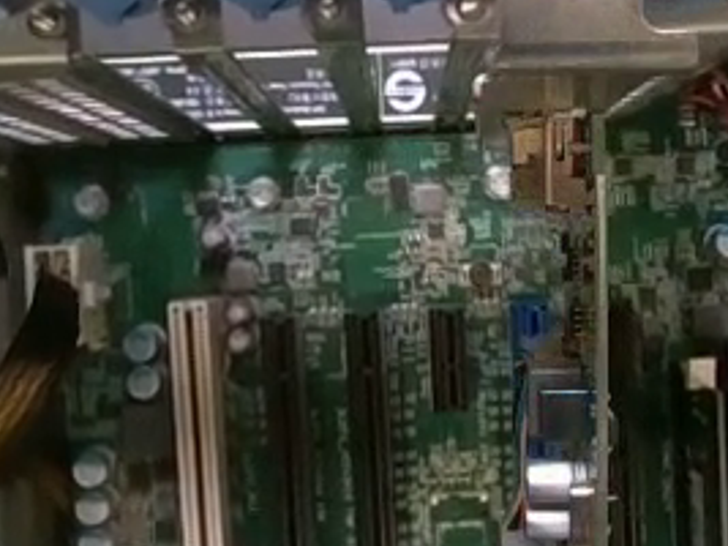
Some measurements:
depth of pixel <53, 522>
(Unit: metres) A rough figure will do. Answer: Approximately 0.27 m
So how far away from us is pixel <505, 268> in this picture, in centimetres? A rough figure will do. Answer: Approximately 27 cm
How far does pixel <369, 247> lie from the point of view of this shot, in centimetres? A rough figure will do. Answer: Approximately 27 cm
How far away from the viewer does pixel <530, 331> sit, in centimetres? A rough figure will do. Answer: Approximately 26 cm
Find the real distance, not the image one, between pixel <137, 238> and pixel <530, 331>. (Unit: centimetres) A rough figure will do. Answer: Approximately 10 cm
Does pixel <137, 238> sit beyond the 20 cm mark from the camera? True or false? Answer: True
